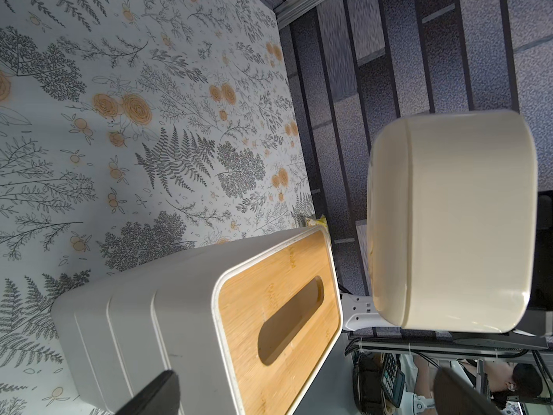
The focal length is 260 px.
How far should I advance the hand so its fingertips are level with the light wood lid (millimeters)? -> Approximately 111 millimeters.
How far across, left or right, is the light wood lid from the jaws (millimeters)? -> Left: 19 millimeters.
